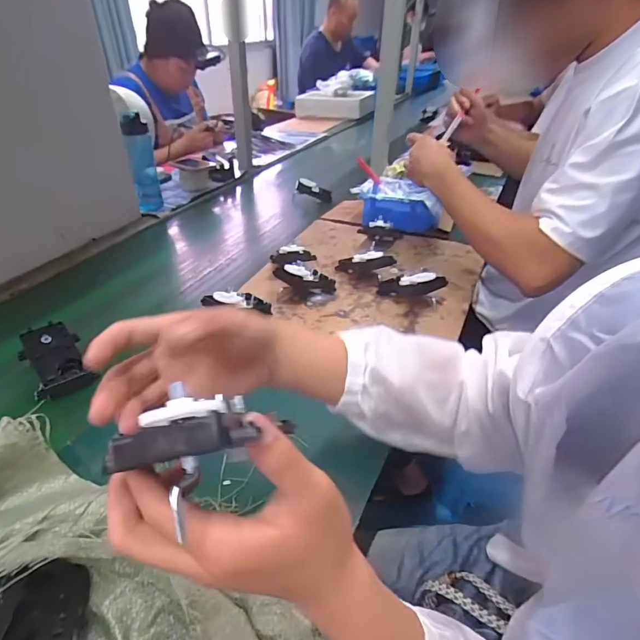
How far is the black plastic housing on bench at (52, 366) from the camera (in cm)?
56.6
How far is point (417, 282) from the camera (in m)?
0.682
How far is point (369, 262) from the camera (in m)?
0.735
